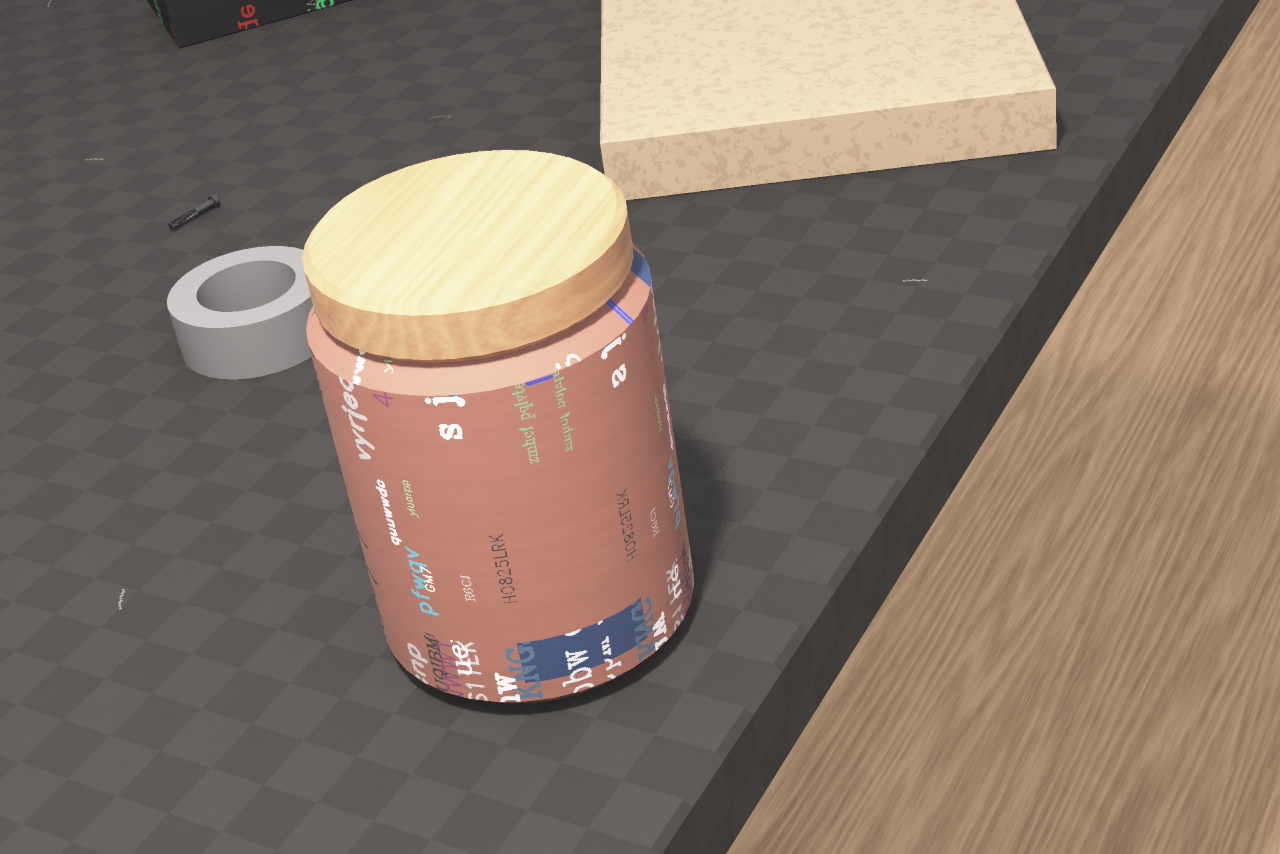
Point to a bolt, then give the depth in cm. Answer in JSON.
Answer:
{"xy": [195, 212], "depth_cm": 70.2}

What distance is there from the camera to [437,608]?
1.464ft

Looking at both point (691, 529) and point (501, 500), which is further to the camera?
point (691, 529)

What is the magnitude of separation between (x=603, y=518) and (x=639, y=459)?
1.6 cm

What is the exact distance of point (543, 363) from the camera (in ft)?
1.346

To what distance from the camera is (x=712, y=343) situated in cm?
58.9

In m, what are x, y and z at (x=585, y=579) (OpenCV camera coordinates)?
(-0.012, 0.035, 0.441)

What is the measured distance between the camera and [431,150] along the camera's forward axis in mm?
727

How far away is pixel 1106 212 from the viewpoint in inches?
25.75

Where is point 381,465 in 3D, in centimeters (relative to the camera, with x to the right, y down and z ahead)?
(-5.7, 0.9, 42.8)

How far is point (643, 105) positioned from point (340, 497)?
20.6 centimetres

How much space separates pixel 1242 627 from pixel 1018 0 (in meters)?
1.201

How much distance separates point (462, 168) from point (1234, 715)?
1451 mm

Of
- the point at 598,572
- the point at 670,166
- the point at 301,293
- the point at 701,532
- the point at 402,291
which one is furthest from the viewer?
the point at 670,166

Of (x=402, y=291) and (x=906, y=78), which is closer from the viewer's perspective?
(x=402, y=291)

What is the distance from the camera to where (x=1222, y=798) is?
166.4 centimetres

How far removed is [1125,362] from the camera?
7.313 feet

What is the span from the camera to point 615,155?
66.2 cm

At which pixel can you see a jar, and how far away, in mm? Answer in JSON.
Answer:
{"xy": [502, 422], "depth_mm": 413}
